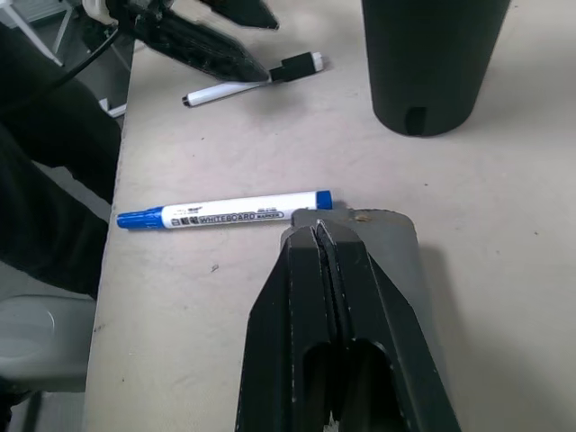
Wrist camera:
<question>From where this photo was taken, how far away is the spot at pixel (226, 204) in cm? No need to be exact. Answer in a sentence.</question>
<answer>The z-distance from the camera to the spot at pixel (226, 204) is 19 cm.</answer>
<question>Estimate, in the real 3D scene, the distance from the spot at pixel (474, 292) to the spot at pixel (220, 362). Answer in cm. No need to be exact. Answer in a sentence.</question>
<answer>The estimated distance from the spot at pixel (220, 362) to the spot at pixel (474, 292) is 11 cm.</answer>
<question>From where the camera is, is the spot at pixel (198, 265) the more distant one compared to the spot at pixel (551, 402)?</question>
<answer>Yes.</answer>
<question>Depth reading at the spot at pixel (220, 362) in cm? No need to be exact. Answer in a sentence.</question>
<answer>From the lens, the spot at pixel (220, 362) is about 15 cm away.</answer>
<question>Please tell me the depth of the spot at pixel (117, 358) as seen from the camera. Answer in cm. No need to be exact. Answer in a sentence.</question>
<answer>The z-distance from the camera to the spot at pixel (117, 358) is 17 cm.</answer>
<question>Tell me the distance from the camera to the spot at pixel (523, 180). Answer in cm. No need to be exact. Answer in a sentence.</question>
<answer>Along the camera's viewing axis, the spot at pixel (523, 180) is 17 cm out.</answer>
